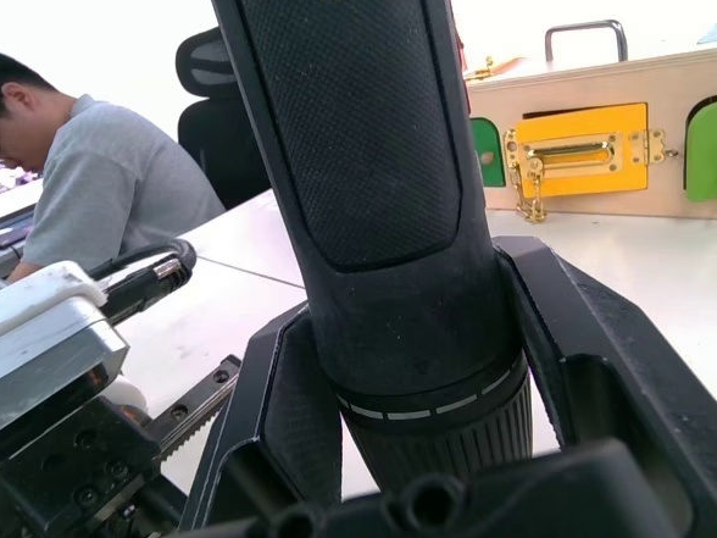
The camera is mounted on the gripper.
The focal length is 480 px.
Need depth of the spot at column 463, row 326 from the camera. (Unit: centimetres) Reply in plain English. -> The estimated depth of the spot at column 463, row 326 from the camera is 7.3 cm.
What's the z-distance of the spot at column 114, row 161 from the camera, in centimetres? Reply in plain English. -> Along the camera's viewing axis, the spot at column 114, row 161 is 85.9 cm out.
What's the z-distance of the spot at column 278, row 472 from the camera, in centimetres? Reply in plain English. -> The camera depth at the spot at column 278, row 472 is 6.3 cm.
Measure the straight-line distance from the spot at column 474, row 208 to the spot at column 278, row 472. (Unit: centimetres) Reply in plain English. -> Straight-line distance, the spot at column 474, row 208 to the spot at column 278, row 472: 4.6 cm.
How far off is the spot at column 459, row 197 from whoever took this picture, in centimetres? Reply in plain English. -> From the lens, the spot at column 459, row 197 is about 6.9 cm away.
